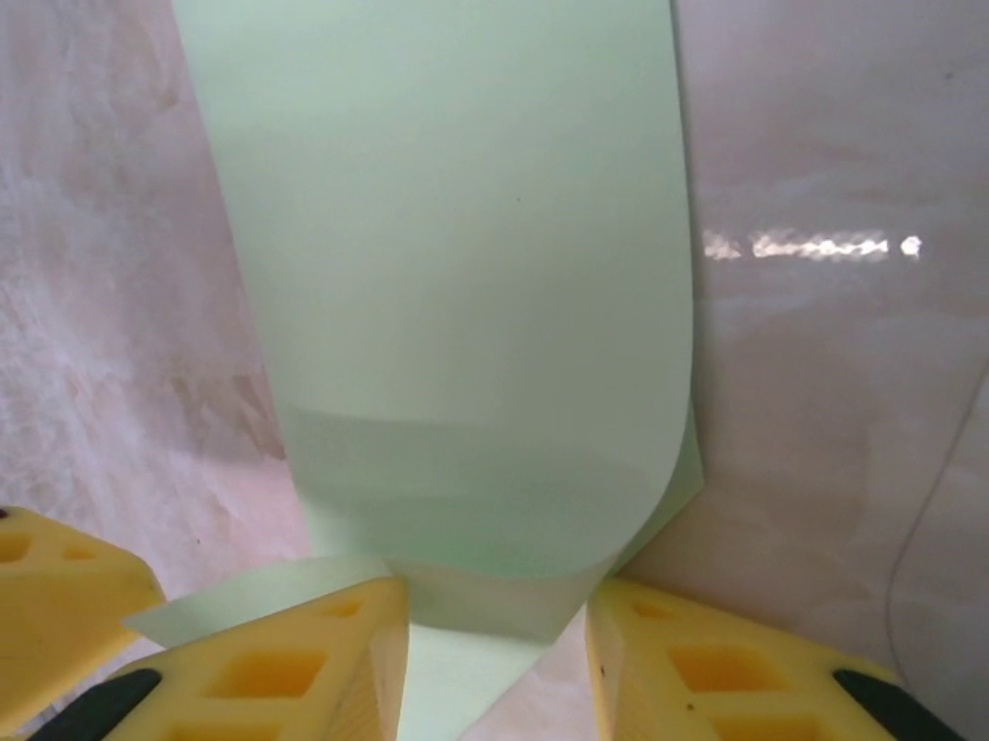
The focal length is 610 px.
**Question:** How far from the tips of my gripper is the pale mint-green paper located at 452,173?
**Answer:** 6.7 cm

